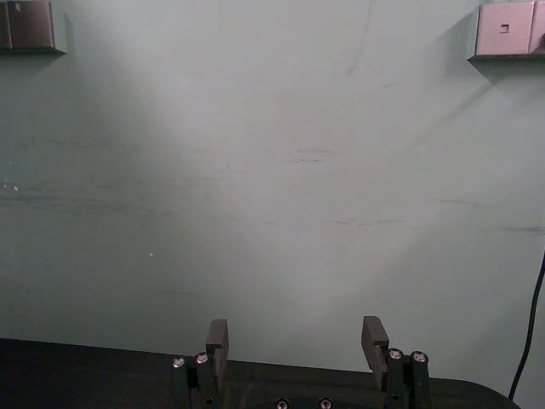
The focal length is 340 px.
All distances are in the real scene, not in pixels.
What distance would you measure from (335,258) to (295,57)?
1.376 feet

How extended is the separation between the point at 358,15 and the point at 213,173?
0.419 m

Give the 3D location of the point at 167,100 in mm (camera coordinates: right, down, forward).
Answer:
(-218, -217, 696)

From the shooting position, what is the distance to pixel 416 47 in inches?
24.87

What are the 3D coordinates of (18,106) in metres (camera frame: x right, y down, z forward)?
(-0.557, -0.216, 0.730)

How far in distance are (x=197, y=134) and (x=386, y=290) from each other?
0.521 m

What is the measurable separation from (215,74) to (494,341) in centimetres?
81.3

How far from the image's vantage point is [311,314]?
2.454 ft

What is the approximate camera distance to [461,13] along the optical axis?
2.015ft

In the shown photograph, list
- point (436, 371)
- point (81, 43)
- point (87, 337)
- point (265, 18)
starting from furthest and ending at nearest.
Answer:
point (87, 337) → point (436, 371) → point (81, 43) → point (265, 18)

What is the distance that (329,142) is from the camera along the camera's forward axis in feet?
2.225

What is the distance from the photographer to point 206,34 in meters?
0.666

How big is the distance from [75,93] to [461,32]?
0.784 m

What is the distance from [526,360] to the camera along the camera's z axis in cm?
71.9

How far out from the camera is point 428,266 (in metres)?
0.699

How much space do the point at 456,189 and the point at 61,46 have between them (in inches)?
33.63

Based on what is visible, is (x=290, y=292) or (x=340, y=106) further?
(x=290, y=292)

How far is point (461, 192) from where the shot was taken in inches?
26.20

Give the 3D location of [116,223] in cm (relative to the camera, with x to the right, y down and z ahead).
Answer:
(-35.2, 4.2, 75.6)

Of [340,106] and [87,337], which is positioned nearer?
[340,106]

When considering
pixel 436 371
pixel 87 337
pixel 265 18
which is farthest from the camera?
pixel 87 337

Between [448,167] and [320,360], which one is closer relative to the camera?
[448,167]

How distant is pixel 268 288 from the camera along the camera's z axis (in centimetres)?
74.7
